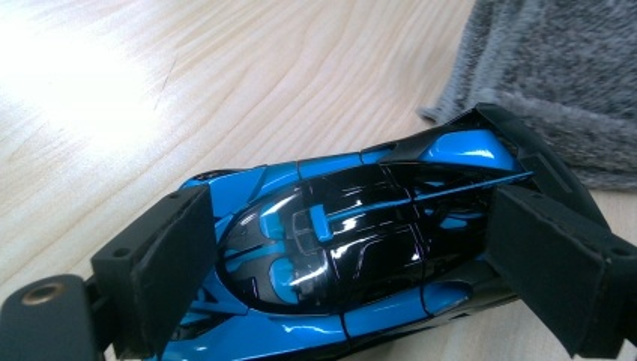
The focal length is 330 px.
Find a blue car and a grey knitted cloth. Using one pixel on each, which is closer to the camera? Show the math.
Blue car: pixel (352, 266), depth ~ 9.1 cm
Grey knitted cloth: pixel (580, 101), depth ~ 13.3 cm
Comparison: 9.1 < 13.3
Closer to the camera: blue car
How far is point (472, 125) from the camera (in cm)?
12.5
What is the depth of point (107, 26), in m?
0.199
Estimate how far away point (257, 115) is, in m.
0.164
